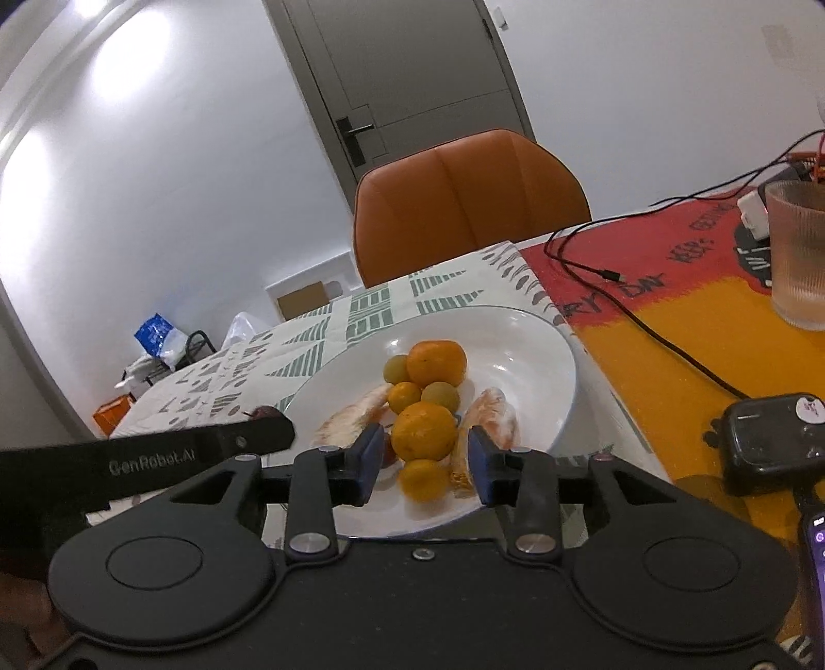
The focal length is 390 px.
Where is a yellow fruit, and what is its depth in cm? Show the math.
Position in the image: (425, 431)
Opposite edges: (424, 402), (424, 458)
Size in pixels = 458 - 402 = 56 px
Physical size ≈ 3.3 cm
Distance from the camera = focal length * physical size / size in pixels = 390 * 3.3 / 56 = 23.0 cm
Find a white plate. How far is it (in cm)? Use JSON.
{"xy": [514, 350], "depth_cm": 26.4}
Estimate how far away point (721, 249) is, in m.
0.324
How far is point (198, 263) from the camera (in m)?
1.673
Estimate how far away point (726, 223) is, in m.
0.365
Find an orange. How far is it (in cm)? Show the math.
Position in the image: (433, 359)
Opposite edges: (407, 365), (466, 362)
Size in pixels = sqrt((466 - 407)^2 + (365 - 362)^2) = 59 px
Physical size ≈ 4.2 cm
Distance from the camera = focal length * physical size / size in pixels = 390 * 4.2 / 59 = 27.8 cm
